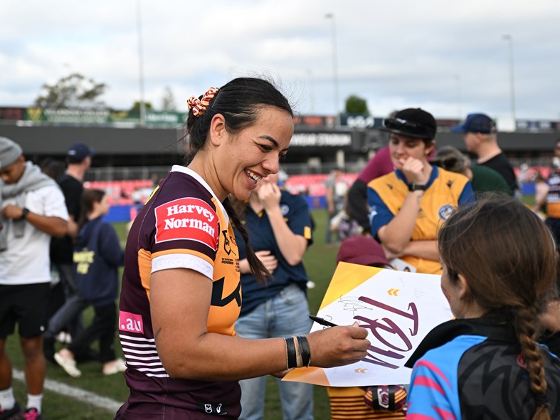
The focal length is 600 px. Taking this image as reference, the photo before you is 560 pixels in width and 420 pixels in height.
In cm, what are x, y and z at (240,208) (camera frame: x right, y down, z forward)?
(-22, -1, 331)

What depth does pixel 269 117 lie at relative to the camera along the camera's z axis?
1.91m

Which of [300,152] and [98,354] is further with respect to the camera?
[300,152]

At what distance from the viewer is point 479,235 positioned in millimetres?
1708

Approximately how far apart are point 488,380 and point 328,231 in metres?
15.4

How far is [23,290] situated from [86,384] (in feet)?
5.46

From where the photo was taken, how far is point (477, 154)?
5494 millimetres

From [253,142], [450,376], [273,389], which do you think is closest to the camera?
[450,376]

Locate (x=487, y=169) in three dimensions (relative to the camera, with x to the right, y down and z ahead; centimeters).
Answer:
(149, -29, 431)

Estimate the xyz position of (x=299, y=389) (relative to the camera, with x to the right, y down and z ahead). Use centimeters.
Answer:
(12, 111, 370)

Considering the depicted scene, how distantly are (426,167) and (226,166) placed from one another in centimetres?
192

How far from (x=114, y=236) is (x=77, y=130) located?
33.3 m

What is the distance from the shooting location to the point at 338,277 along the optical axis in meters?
2.41

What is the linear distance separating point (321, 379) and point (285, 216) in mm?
2017

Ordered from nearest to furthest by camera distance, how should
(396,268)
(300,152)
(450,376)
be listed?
(450,376) → (396,268) → (300,152)

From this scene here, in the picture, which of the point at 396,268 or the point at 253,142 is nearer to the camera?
the point at 253,142

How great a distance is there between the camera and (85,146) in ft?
23.6

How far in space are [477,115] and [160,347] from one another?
14.1 feet

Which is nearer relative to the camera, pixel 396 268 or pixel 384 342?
pixel 384 342

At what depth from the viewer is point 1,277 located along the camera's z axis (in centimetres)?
476

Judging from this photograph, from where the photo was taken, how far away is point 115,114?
4028 centimetres

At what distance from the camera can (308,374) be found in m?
2.19

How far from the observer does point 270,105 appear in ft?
6.31
